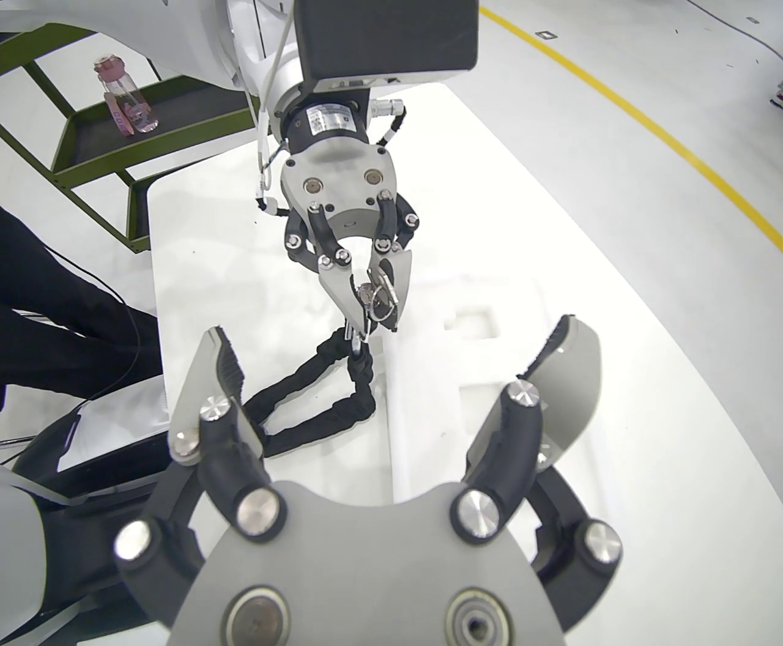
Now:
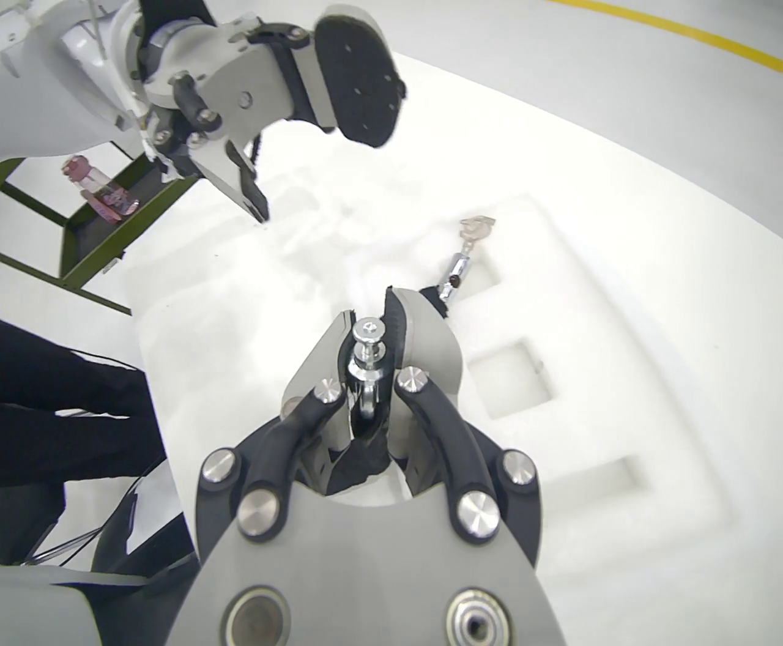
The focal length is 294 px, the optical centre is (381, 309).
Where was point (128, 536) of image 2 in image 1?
[62, 454]
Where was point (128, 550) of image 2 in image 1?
[59, 468]
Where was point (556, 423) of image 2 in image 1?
hidden
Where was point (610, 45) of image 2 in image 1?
[625, 148]
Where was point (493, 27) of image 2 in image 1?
[537, 90]
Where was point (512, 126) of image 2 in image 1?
[538, 215]
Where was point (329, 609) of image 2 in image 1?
on the gripper
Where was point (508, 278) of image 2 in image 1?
[505, 335]
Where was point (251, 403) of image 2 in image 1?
[263, 367]
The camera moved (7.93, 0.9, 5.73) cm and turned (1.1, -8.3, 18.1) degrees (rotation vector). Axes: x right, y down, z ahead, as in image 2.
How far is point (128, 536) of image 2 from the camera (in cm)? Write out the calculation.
Same point in image 1: (62, 454)
Lens distortion: too large to triangulate
Depth by eye ≈ 54.3 cm
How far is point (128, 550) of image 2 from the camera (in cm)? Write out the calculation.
Same point in image 1: (59, 468)
Lens distortion: too large to triangulate
Depth by eye ≈ 53.4 cm
